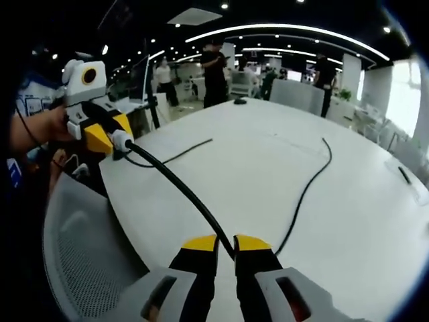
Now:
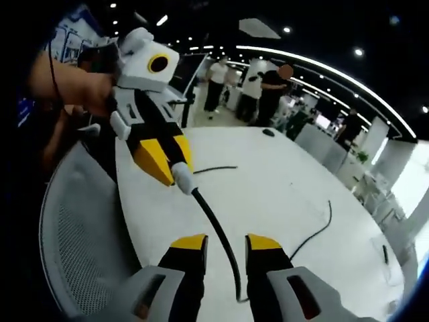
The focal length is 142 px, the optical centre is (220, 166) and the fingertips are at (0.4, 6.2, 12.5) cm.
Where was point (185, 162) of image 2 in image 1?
[122, 129]
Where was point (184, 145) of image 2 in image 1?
[122, 120]
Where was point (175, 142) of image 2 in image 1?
[113, 120]
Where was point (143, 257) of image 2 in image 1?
[149, 260]
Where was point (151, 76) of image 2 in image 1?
[88, 87]
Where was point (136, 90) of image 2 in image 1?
[82, 102]
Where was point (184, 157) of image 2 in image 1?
[122, 127]
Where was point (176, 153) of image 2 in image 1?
[114, 127]
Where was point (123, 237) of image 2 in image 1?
[125, 246]
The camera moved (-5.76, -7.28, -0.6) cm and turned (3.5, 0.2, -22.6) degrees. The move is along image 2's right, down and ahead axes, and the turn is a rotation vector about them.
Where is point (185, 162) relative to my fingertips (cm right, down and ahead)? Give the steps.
In image 1: (122, 129)
Lens distortion: too large to triangulate
Estimated depth ≈ 13.7 cm
Right of the camera = (x - centre x) · depth / focal length = (185 - 220) · 13.7 / 142 = -3.4 cm
Down from the camera = (y - centre y) · depth / focal length = (162 - 166) · 13.7 / 142 = -0.4 cm
From the fingertips = (right, down, depth) - fingertips = (-3.4, -0.4, 13.7) - (0.4, 6.2, 12.5) = (-3.8, -6.6, 1.2) cm
Between the fingers? no
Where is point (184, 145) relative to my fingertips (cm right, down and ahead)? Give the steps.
In image 1: (122, 120)
Lens distortion: too large to triangulate
Estimated depth ≈ 15.1 cm
Right of the camera ≈ -4.0 cm
Down from the camera ≈ -2.3 cm
From the fingertips = (right, down, depth) - fingertips = (-4.0, -2.3, 15.1) - (0.4, 6.2, 12.5) = (-4.4, -8.5, 2.6) cm
Between the fingers? no
